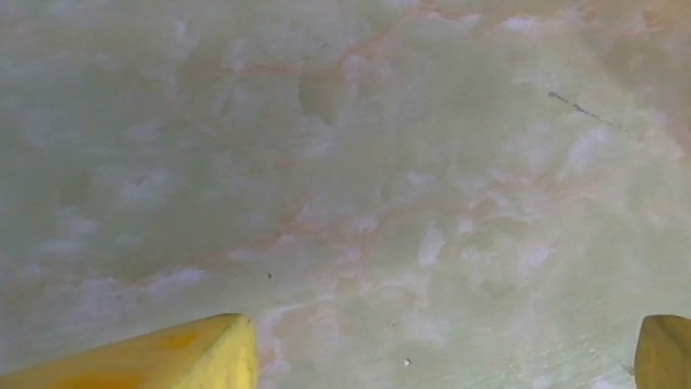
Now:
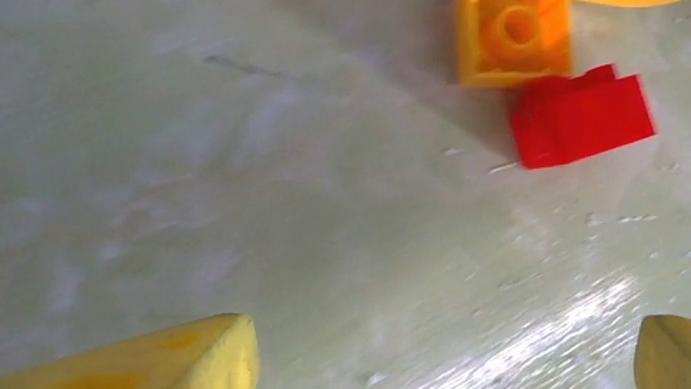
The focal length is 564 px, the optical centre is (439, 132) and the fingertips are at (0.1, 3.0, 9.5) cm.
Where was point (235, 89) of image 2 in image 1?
[565, 120]
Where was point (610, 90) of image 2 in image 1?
out of view
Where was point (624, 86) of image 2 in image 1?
out of view
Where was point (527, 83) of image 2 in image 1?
out of view
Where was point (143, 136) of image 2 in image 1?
[499, 142]
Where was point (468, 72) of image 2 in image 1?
out of view
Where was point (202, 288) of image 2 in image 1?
[524, 270]
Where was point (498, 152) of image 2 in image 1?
out of view
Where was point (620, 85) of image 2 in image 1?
out of view
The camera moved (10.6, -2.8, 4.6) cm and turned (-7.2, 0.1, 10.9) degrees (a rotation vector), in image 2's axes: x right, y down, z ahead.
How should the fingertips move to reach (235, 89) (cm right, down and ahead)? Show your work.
Same point in image 1: (565, 120)
Lens distortion: small
With the camera's turn undone = (565, 120) rotated by (7.2, -0.1, -10.9) degrees = (554, 25)
Parallax in x = 554 - 235 = 319 px
Pixels from centre = 554 - 439 = 115 px
Depth = (focal length * move right - pixels from centre * move ahead) / parallax = (564 * 10.6 - 115 * 4.6) / 319 = (5978.4 - 529) / 319 = 5449.4 / 319 = 17.1 cm
Right of the camera = (x - centre x) * depth / focal length = (235 - 439) * 17.1 / 564 = -6.2 cm
Down from the camera = (y - centre y) * depth / focal length = (89 - 132) * 17.1 / 564 = -1.3 cm
From the fingertips = (right, down, depth) - fingertips = (-6.2, -1.3, 17.1) - (0.1, 3.0, 9.5) = (-6.3, -4.3, 7.6) cm
Between the fingers? no
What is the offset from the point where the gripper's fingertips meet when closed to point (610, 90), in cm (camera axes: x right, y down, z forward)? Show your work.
Same point in image 1: out of view, so can't triangulate
Depth by eye: about 16.2 cm
Right of the camera = (x - centre x) * depth / focal length = (610 - 439) * 16.2 / 564 = 4.9 cm
Down from the camera = (y - centre y) * depth / focal length = (90 - 132) * 16.2 / 564 = -1.2 cm
From the fingertips = (right, down, depth) - fingertips = (4.9, -1.2, 16.2) - (0.1, 3.0, 9.5) = (4.8, -4.2, 6.7) cm
Between the fingers? no
